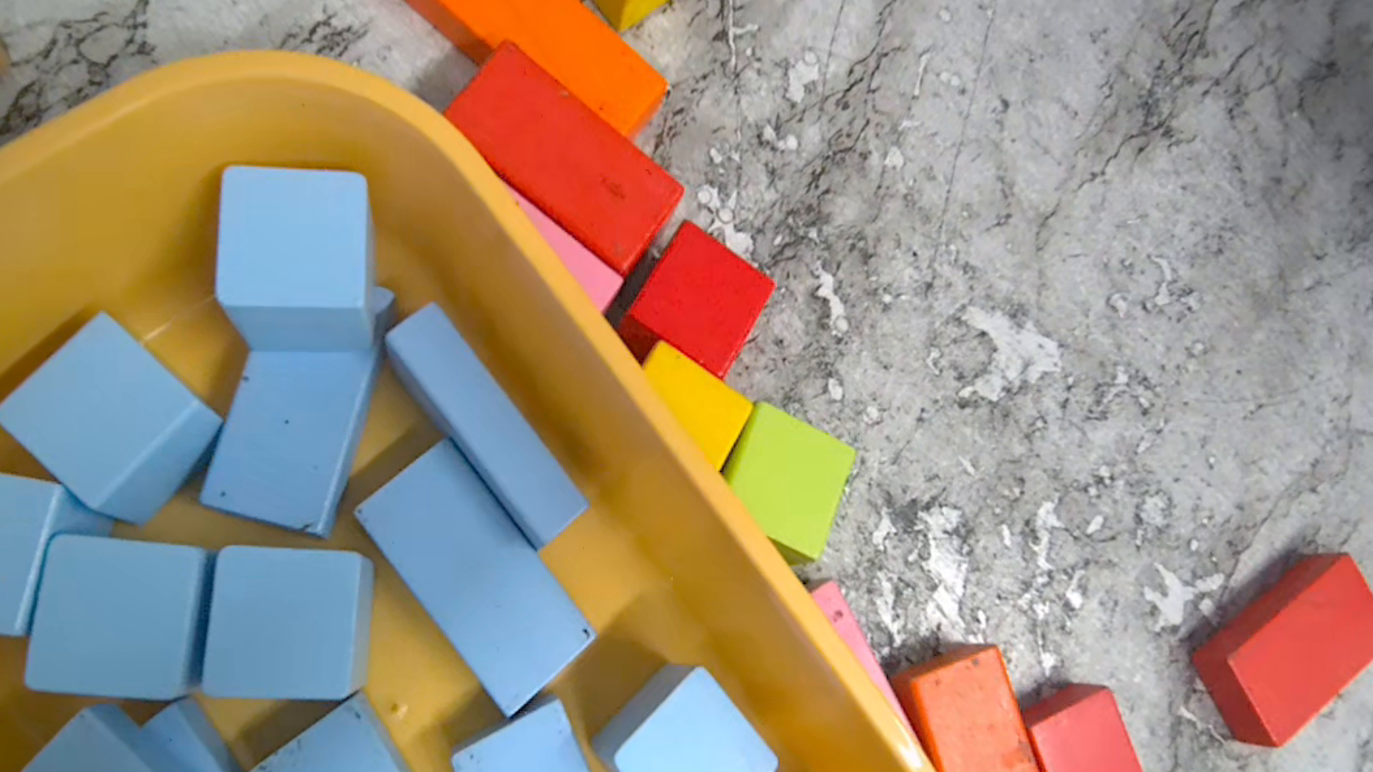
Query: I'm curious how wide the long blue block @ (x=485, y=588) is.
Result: 2.8 cm
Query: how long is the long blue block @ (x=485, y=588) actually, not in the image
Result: 5.8 cm
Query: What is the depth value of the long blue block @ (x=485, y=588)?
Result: 20.8 cm
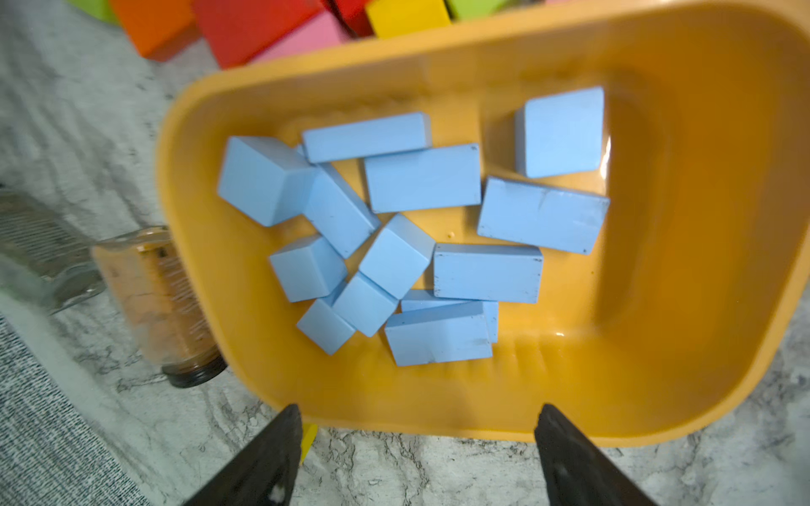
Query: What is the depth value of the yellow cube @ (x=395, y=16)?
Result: 11.4 cm
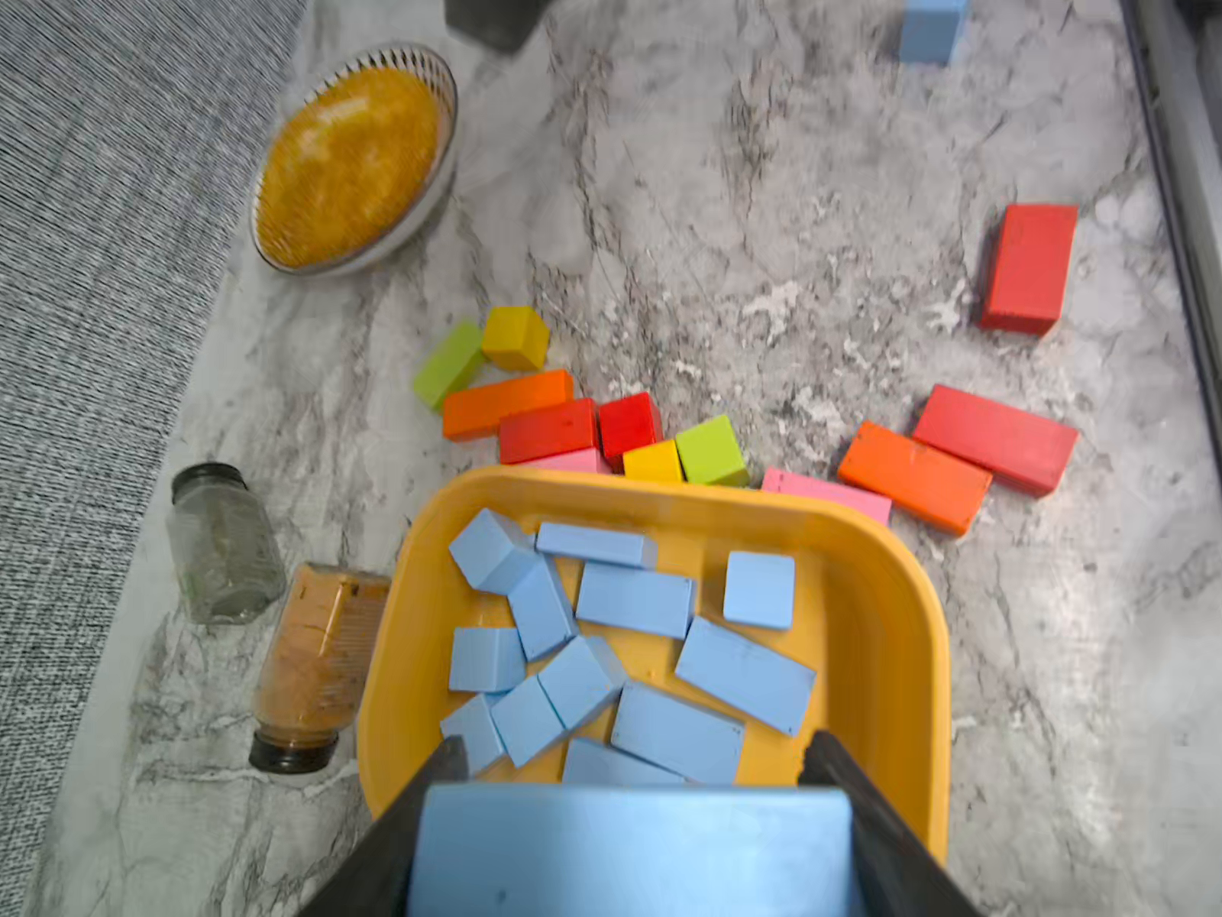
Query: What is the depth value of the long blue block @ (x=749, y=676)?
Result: 23.4 cm
